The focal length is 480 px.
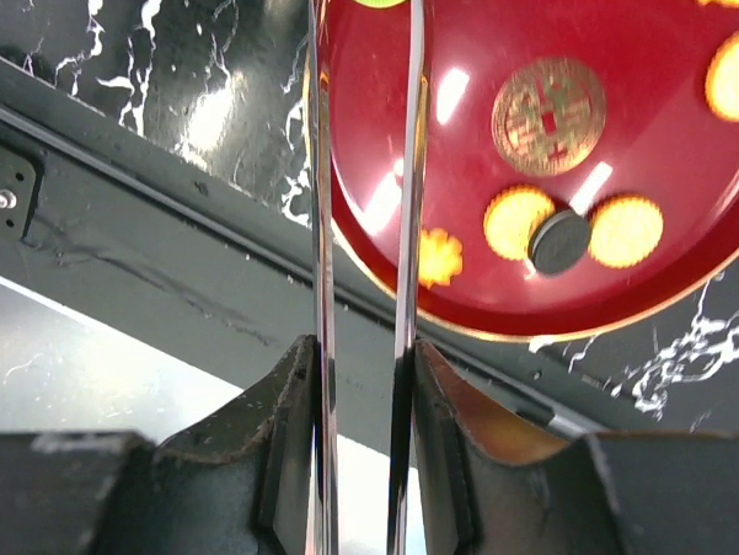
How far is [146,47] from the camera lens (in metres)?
0.305

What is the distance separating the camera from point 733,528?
0.030 m

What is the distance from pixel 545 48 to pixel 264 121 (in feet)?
0.593

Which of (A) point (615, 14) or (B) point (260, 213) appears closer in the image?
(A) point (615, 14)

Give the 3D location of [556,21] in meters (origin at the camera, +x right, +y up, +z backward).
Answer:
(0.109, 0.149, -0.281)

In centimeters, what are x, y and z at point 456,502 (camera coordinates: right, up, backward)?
(1.2, -3.1, -6.6)

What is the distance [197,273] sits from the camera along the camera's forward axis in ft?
1.216

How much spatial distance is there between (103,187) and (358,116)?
19.3 centimetres

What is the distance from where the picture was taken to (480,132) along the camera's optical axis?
0.310 metres

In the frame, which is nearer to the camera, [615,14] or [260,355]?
[615,14]

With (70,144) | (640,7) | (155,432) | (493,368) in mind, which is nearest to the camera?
(640,7)

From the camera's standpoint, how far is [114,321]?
392 mm

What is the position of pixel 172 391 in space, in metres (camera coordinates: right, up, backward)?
(-0.174, -0.101, -0.423)

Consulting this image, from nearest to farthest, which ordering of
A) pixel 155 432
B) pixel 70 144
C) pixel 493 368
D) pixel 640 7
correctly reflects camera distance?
pixel 640 7 → pixel 70 144 → pixel 493 368 → pixel 155 432

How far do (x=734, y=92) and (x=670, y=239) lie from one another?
9.7cm

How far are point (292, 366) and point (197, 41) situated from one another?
0.877 feet

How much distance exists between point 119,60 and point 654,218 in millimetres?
363

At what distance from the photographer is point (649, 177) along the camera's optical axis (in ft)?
1.035

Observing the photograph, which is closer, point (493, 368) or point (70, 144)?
point (70, 144)

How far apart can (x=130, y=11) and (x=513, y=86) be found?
24.1cm

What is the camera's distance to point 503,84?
29.7 centimetres

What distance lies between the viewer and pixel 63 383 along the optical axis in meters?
0.428

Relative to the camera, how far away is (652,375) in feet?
1.267
